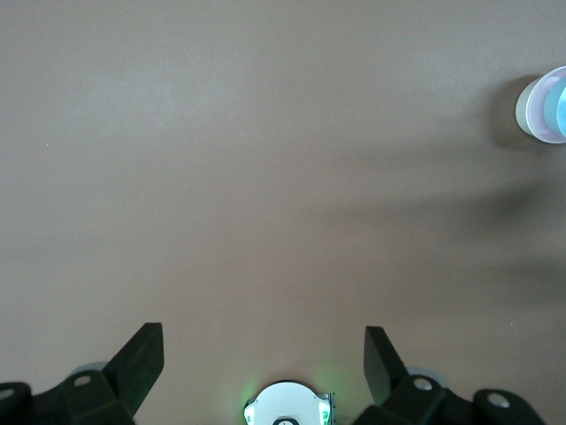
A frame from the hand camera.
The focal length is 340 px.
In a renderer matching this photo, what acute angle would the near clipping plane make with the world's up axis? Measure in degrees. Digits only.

76

